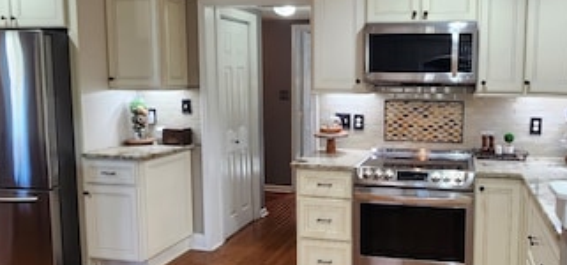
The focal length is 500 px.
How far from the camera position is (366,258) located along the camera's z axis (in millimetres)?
3086

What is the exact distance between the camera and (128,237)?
3819mm

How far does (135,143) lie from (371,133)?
6.18ft

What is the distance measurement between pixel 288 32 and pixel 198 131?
2218 mm

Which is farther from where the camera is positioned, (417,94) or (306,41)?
(306,41)

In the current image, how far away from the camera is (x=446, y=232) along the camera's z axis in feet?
9.44

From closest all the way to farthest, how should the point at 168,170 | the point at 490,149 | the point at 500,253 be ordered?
the point at 500,253
the point at 490,149
the point at 168,170

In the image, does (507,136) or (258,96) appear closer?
(507,136)

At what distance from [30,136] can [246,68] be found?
70.7 inches

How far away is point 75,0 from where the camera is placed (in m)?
3.77

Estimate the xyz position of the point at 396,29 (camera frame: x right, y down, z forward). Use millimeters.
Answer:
(726, -659, 3136)

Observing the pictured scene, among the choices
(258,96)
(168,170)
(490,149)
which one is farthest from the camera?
(258,96)

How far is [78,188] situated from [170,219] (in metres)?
0.67

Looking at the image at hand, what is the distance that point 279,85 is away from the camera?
6137 millimetres

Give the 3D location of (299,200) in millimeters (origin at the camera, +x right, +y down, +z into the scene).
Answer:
(117, 439, 3268)

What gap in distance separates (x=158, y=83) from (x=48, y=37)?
729 millimetres

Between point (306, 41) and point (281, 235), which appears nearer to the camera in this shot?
point (281, 235)

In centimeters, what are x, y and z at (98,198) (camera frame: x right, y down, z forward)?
(-129, 48, 390)

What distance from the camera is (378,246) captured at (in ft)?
10.0

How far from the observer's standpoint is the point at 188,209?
4.28 meters

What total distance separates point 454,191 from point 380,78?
88cm

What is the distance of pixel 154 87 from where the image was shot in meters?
3.98

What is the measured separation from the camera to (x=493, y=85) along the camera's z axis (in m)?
3.03
